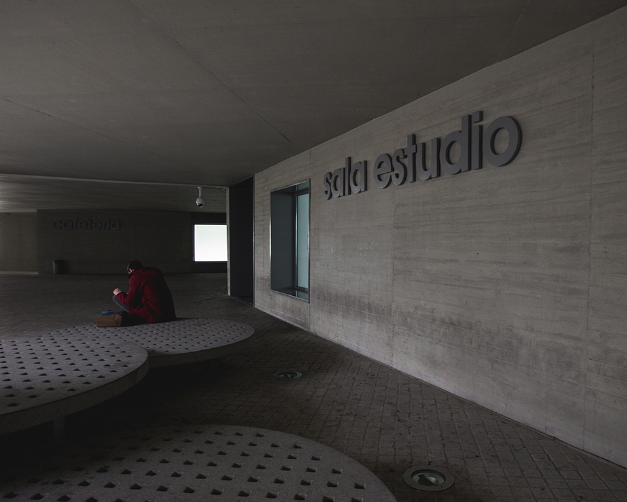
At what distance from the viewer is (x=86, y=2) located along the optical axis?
2.76m

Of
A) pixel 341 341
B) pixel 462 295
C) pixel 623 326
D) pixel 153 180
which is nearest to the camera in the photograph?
pixel 623 326

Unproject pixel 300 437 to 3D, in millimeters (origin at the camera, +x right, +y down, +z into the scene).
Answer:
(-78, 1082, 2434)

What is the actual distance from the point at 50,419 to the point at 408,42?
3.60 m

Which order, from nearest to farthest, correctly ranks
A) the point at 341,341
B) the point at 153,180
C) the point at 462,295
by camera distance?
1. the point at 462,295
2. the point at 341,341
3. the point at 153,180

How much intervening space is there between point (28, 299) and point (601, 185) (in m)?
12.8

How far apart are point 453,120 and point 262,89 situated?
1.99 meters

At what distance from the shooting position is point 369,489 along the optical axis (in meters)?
1.92

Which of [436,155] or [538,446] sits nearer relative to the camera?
[538,446]

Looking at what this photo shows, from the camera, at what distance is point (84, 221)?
19984 millimetres

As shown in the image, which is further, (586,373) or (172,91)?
(172,91)

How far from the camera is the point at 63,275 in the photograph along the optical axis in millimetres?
18797

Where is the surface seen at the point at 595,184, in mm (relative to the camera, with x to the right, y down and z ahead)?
(2002, -473, 2975)

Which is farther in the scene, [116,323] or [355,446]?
[116,323]

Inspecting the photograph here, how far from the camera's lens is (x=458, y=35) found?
3.26 metres

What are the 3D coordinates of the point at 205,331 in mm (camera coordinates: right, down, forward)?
(-1239, 921, 4801)

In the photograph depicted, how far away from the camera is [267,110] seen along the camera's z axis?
517cm

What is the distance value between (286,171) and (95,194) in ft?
28.4

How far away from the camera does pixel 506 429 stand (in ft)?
11.1

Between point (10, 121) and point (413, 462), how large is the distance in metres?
6.21

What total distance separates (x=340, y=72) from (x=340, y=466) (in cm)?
335

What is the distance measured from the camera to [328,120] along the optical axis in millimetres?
5590

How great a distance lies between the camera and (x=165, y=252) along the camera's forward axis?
2064 centimetres
